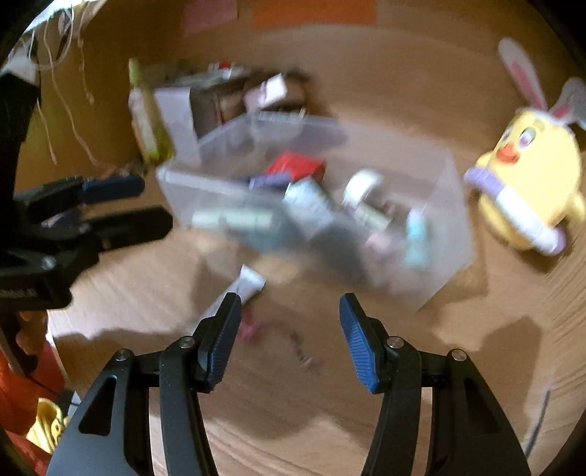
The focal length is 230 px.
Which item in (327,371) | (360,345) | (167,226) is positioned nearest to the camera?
(360,345)

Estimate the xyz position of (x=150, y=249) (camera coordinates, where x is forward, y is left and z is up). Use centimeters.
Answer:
(22.3, 15.7, -0.6)

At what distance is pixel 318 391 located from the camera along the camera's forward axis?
0.13 metres

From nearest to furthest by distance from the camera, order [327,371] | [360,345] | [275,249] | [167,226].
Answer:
[360,345], [167,226], [327,371], [275,249]

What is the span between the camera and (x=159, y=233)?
0.347 feet

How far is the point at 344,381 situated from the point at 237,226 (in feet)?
0.49

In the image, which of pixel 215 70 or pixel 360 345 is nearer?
pixel 360 345

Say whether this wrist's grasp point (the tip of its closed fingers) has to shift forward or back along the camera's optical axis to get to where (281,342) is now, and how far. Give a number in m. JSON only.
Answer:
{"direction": "forward", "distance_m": 0.023}

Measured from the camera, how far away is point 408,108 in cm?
26.0

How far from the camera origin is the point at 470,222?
0.22 m

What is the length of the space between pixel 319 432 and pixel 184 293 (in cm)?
15.7

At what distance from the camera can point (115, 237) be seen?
3.25 inches

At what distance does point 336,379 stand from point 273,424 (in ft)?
0.17

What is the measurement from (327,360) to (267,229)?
0.348 feet

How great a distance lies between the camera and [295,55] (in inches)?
10.83

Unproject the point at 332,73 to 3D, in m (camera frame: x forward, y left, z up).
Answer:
(0.277, -0.068, 0.267)

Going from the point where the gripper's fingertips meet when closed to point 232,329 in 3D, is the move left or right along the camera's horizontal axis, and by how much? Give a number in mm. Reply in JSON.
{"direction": "left", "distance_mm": 27}

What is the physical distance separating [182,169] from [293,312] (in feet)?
0.56

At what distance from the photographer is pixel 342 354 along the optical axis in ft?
0.47

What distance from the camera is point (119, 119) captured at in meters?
0.33

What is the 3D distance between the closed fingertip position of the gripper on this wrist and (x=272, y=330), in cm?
4.3

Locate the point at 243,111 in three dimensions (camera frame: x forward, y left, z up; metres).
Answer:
(0.322, 0.074, 0.218)

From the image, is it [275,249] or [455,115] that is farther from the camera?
[455,115]

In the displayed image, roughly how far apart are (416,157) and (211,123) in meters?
0.30

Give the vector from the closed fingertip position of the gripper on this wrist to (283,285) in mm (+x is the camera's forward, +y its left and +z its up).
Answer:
(56, 5, 2)

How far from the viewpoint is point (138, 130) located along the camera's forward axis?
30.8cm

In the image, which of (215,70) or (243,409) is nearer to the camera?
(243,409)
